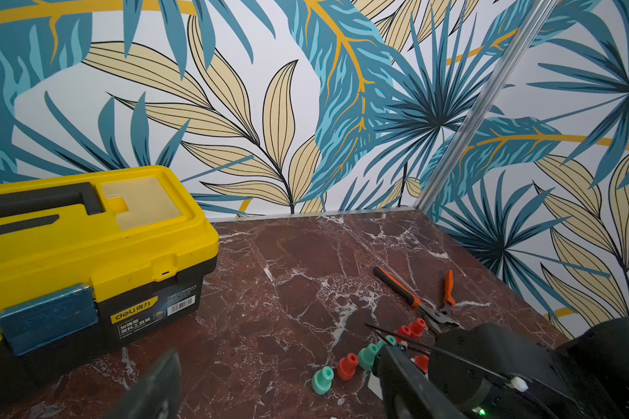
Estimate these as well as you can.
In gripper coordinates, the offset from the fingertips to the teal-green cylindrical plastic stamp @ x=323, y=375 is 60 mm to the right, 265 mm down and 163 mm forward.
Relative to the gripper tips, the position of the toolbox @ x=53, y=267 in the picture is higher.
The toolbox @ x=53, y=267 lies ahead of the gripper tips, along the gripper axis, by 124 mm.
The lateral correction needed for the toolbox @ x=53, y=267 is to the left.
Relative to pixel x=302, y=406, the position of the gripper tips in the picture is higher.
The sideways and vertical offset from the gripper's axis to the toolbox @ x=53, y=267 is 204 mm to the left and 59 mm down.
